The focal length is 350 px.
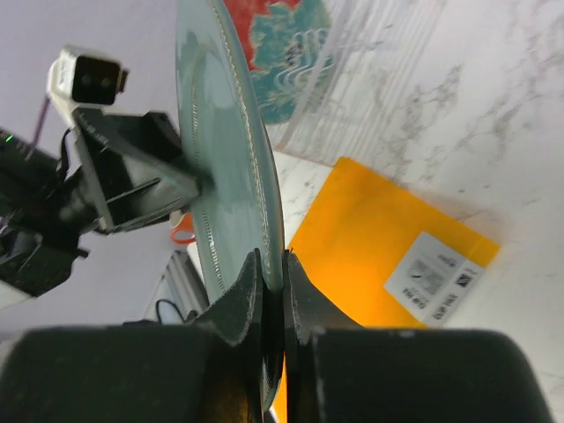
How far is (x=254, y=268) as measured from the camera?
121mm

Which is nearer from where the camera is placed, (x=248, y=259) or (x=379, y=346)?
(x=379, y=346)

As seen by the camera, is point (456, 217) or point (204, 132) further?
point (456, 217)

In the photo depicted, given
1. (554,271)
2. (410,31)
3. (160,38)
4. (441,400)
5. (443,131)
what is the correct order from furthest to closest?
(160,38) > (410,31) > (443,131) > (554,271) > (441,400)

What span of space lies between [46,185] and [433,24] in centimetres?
46.3

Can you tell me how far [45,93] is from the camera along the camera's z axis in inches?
23.99

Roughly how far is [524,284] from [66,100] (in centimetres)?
40.4

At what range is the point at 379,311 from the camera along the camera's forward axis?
362 millimetres

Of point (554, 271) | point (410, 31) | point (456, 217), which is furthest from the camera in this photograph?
point (410, 31)

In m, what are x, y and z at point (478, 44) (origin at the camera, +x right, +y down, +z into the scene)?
(0.212, -0.179, 0.364)

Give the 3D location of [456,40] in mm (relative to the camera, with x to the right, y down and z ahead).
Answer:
(200, -195, 388)

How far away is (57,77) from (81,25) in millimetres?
406

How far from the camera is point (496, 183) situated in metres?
0.312

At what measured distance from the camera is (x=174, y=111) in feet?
2.371

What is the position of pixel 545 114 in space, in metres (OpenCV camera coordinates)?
(0.231, -0.086, 0.297)

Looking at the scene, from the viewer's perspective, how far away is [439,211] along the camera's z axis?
0.340 m

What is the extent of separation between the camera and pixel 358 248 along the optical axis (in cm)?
41.1

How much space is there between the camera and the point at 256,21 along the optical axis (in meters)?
0.486

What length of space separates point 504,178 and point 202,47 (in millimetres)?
278

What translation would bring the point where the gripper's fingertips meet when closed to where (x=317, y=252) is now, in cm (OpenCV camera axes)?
(5.2, 3.3, 31.5)

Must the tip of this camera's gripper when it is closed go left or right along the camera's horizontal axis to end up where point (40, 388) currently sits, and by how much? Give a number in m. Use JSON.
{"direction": "left", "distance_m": 0.020}

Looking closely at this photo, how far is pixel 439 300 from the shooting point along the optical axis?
0.995ft

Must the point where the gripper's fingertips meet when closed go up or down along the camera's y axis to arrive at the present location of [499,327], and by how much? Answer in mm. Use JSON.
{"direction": "down", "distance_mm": 74}

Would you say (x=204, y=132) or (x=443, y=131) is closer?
(x=204, y=132)

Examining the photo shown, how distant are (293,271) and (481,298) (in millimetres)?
254

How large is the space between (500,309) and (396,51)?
0.343 metres

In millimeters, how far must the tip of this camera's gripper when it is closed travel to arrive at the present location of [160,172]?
136
